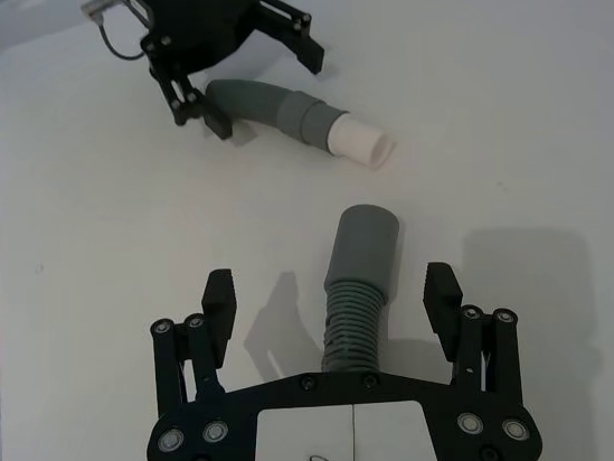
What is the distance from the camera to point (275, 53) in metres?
0.331

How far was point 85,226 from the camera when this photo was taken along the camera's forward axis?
0.287 metres

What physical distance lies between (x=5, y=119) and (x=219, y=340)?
0.394 metres

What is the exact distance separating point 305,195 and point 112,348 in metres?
0.128

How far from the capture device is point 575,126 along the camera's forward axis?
0.695 ft

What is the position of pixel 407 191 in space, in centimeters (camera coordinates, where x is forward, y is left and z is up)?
(22.2, -5.1, 1.9)

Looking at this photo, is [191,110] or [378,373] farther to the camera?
[191,110]

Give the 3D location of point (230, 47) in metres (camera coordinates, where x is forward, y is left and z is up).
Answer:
(0.272, 0.047, 0.113)

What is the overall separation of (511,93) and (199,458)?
0.757 ft

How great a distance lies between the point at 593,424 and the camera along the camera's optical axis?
0.470 ft

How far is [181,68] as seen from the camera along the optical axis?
0.270 m

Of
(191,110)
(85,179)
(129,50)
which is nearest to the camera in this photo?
(191,110)

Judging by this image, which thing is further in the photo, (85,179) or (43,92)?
(43,92)

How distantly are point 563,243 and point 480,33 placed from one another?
159mm

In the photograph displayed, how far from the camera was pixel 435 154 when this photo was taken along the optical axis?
0.751 feet

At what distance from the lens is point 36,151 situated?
14.27 inches

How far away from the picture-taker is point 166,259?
24.8 centimetres

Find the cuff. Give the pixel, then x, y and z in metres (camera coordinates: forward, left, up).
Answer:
[362, 238], at (0.180, -0.023, -0.003)
